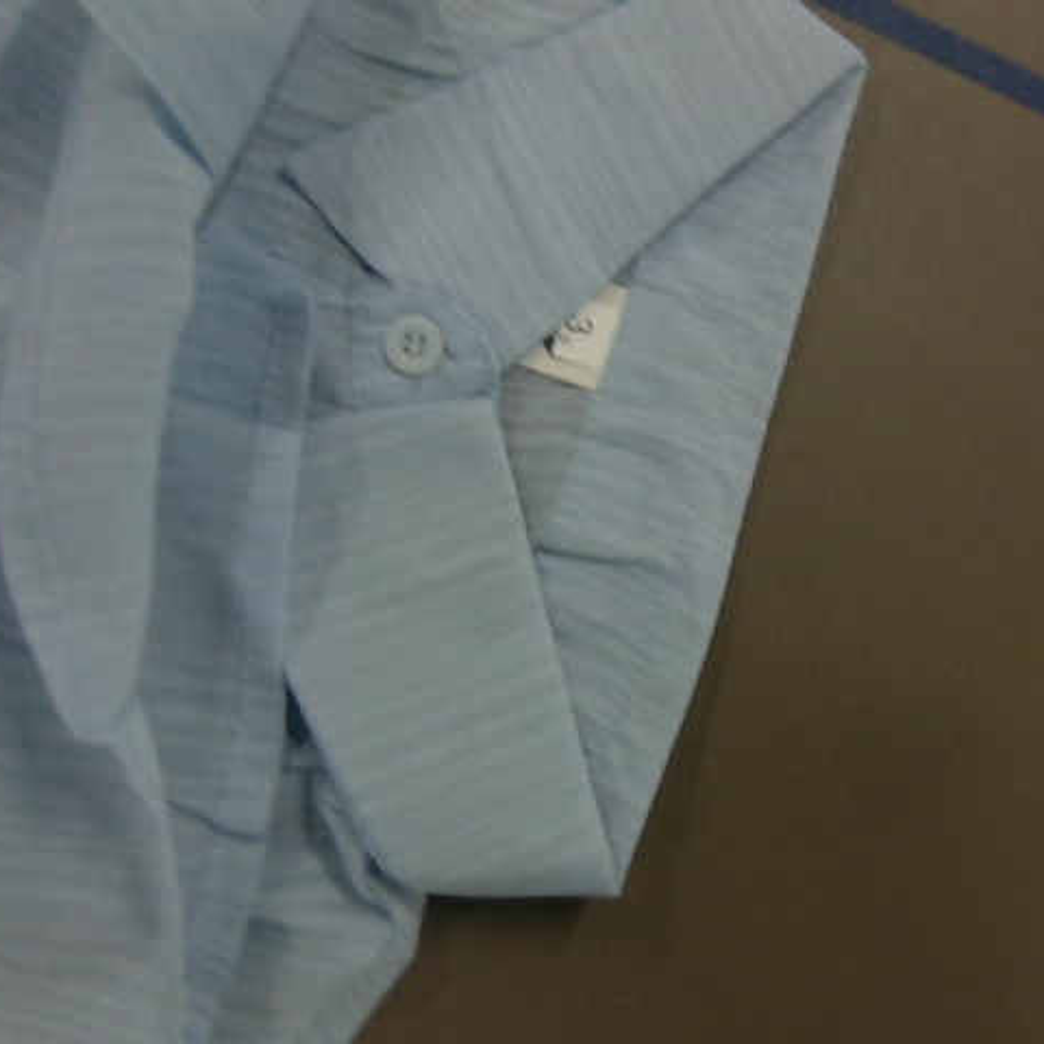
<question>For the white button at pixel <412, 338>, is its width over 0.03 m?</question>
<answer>Nope.</answer>
